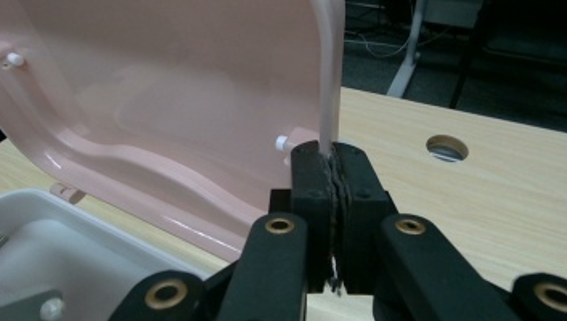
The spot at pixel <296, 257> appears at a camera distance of 6 centimeters.
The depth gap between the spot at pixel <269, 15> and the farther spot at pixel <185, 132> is 8 centimeters.
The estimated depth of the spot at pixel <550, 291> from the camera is 5 centimeters.
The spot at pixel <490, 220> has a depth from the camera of 35 centimeters.
